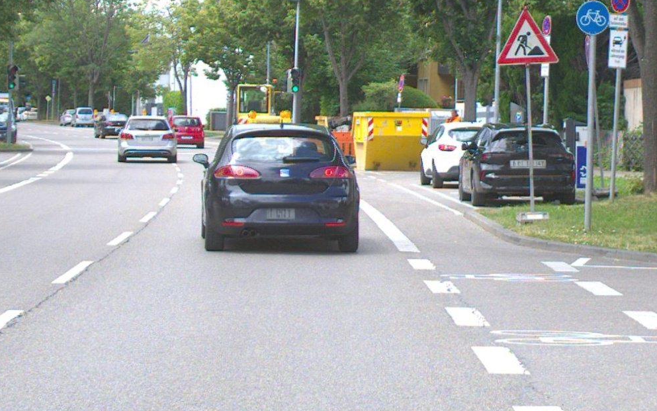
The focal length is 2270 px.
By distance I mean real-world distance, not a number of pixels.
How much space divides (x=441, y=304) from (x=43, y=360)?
16.8 ft

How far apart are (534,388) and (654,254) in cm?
1217

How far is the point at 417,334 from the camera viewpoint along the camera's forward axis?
16090 mm

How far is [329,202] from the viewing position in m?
24.3

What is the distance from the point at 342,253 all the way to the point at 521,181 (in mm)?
13490

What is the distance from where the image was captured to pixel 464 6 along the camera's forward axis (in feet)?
220

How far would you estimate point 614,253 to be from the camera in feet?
83.3

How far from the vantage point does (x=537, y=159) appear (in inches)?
1508

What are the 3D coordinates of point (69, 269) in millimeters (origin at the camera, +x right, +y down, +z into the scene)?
(-2529, 625, 22230)

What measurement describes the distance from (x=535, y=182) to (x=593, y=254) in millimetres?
12833

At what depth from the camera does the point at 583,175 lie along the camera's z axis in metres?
38.6

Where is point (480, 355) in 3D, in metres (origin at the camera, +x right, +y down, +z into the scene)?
(0.99, 0.97, 14.75)

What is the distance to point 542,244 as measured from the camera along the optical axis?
27307mm

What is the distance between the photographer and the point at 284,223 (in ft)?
79.6

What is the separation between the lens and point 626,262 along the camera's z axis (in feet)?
80.5

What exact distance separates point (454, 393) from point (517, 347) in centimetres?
264

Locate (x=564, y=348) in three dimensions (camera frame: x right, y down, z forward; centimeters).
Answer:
(158, 96, 1526)
